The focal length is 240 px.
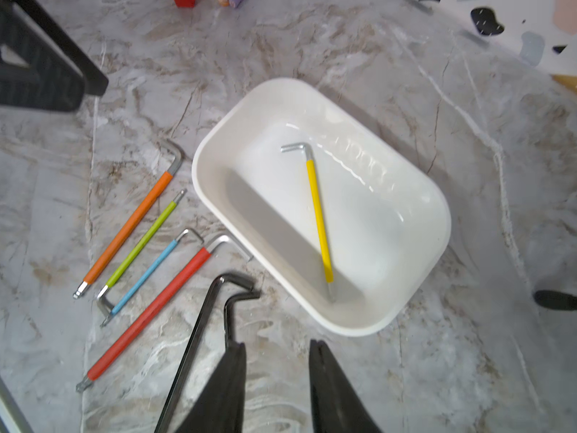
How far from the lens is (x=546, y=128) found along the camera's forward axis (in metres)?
0.313

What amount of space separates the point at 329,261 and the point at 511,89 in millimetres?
320

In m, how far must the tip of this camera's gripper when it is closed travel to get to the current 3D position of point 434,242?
0.198

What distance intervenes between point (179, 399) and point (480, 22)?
60.2 cm

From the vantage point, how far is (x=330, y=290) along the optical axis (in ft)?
0.912

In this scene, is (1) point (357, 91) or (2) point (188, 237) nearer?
(2) point (188, 237)

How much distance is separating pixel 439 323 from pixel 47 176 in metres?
0.530

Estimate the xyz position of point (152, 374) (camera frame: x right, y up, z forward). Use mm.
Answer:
(-154, -166, 268)

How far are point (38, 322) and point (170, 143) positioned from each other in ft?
0.857

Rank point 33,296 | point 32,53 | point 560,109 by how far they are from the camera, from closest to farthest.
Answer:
point 32,53 < point 33,296 < point 560,109

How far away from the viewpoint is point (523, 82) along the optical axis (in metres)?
0.329

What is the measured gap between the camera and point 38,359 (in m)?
0.275

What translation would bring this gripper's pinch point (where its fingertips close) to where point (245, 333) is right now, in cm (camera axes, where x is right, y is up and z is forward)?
(-4.6, -7.4, 17.9)

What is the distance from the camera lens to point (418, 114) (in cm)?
32.5

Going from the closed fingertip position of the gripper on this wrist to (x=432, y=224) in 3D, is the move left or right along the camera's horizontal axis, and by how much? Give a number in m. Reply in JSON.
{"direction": "right", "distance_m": 0.144}

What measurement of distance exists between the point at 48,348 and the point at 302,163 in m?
0.371

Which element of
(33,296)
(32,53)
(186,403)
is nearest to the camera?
(32,53)

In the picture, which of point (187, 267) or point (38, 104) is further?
point (187, 267)

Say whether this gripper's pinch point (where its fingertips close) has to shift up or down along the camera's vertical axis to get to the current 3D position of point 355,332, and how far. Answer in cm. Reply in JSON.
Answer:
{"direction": "down", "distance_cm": 4.3}

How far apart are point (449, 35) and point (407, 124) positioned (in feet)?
0.484

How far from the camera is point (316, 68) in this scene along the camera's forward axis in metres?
0.347

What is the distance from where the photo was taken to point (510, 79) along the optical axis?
1.085 ft

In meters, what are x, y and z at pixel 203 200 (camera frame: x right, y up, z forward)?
(-0.086, 0.015, 0.241)

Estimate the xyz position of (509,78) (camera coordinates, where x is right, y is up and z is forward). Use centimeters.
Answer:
(28.9, 16.9, 33.1)

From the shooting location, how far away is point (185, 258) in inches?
11.61

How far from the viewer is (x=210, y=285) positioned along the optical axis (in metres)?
0.287
